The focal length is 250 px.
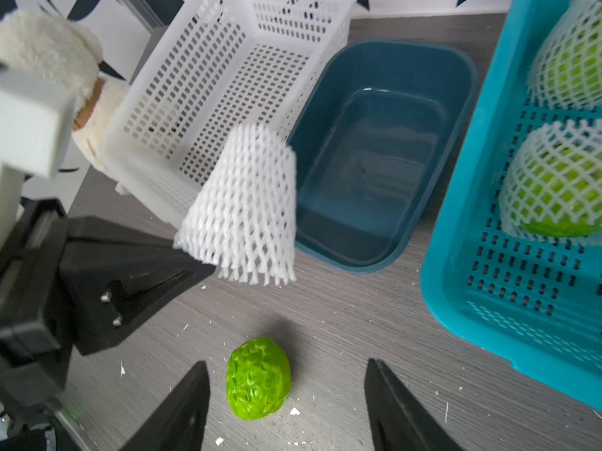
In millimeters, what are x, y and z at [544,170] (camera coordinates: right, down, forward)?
(189, -40, 202)

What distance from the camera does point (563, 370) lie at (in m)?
0.148

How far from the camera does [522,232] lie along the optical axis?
0.786ft

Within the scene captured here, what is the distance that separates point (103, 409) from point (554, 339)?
560 mm

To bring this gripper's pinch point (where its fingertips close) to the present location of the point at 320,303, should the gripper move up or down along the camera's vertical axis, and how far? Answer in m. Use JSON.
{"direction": "down", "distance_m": 0.037}

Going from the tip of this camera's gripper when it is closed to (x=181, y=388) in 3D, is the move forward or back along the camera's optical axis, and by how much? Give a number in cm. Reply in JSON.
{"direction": "back", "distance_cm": 1.9}

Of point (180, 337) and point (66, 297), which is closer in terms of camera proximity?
point (66, 297)

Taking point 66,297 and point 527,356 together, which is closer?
point 66,297

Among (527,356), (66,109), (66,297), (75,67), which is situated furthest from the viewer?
(75,67)

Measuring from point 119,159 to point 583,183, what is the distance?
1.601 ft

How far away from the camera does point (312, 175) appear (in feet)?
1.124

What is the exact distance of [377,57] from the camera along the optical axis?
0.312 m

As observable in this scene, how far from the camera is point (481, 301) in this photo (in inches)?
9.76

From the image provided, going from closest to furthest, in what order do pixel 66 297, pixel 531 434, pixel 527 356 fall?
pixel 66 297
pixel 527 356
pixel 531 434

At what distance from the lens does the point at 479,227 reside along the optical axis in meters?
0.268

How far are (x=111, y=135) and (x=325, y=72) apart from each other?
1.015ft

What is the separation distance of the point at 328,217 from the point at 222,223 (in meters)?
0.198

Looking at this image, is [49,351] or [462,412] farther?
[462,412]

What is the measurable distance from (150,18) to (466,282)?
2.652ft

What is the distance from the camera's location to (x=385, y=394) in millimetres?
79

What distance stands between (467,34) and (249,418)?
0.494 meters

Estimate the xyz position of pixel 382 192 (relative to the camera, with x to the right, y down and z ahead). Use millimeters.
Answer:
(98, -37, 312)

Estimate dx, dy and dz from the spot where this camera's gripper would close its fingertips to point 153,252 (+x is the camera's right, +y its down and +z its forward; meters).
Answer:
(-0.081, -0.037, 0.045)

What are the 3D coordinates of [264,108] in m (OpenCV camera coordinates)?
(-0.058, -0.172, 0.399)

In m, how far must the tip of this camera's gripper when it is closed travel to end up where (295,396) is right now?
0.236

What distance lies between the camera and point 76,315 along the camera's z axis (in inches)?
4.86

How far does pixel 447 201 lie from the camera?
7.44 inches
